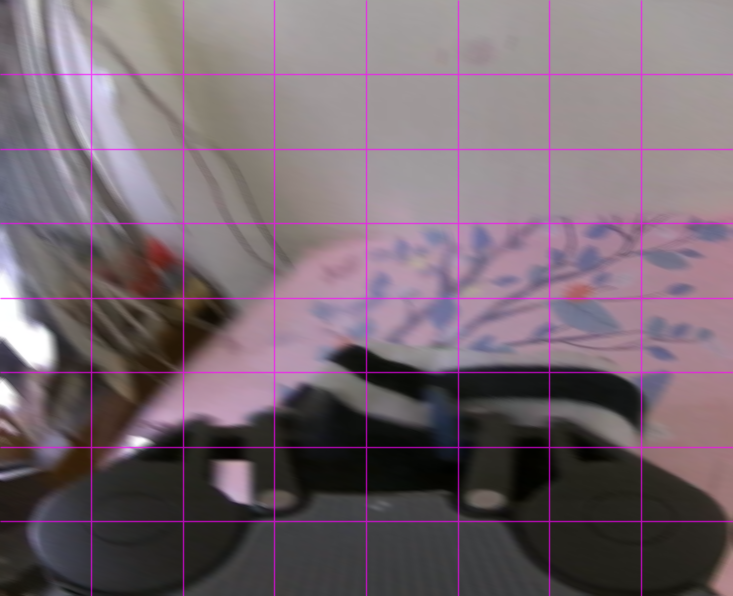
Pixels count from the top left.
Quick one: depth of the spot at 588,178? 11.7 inches
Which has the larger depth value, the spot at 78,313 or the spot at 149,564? the spot at 78,313
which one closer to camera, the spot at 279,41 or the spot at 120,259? the spot at 279,41
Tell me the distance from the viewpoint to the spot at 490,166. 14.3 inches
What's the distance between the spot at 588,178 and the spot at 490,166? 4.4 inches
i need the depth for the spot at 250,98 19.5 inches
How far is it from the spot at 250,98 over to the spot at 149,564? 24.1 inches
